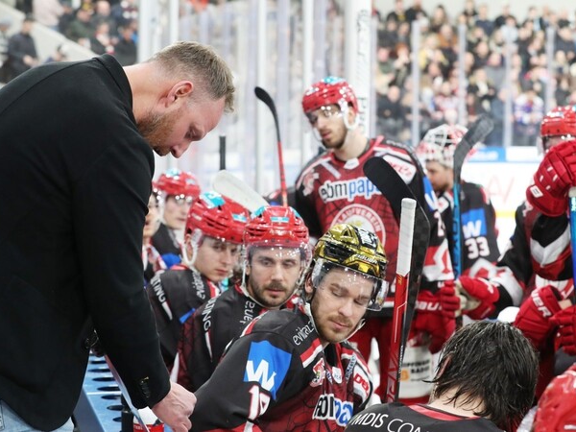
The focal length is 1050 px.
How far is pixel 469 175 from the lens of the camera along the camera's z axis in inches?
371

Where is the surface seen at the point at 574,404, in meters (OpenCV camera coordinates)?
(0.31, 0.21, 1.14)

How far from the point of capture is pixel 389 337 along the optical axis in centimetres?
392

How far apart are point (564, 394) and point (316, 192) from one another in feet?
9.72

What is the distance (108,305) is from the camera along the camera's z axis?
1.66 metres

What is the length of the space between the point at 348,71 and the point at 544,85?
601 cm

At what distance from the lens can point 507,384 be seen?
1697 millimetres

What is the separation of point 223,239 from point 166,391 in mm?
1544

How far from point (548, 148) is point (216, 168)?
366cm

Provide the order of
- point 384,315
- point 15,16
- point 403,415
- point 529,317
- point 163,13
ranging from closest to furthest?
point 403,415 < point 529,317 < point 384,315 < point 15,16 < point 163,13

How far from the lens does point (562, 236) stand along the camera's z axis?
3155 mm

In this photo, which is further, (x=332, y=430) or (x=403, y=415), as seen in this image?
(x=332, y=430)

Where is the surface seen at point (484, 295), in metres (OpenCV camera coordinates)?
(0.71, 0.29, 3.75)

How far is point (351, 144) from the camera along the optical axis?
160 inches

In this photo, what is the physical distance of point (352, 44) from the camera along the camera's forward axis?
5.11 metres

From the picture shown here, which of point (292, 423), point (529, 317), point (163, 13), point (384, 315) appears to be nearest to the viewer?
point (292, 423)

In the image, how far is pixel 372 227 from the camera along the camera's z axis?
3971 mm

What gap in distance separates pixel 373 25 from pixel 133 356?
7.36 meters

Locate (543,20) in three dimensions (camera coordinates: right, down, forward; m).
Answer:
(3.06, -2.33, 12.43)

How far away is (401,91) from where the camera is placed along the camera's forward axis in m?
10.5

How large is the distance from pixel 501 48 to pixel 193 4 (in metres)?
5.03
